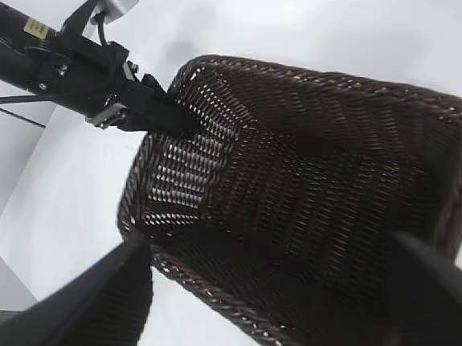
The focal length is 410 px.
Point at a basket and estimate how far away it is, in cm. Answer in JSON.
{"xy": [270, 212], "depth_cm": 41.1}
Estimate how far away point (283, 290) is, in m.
0.330
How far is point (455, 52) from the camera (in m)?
0.388
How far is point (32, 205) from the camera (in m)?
0.627
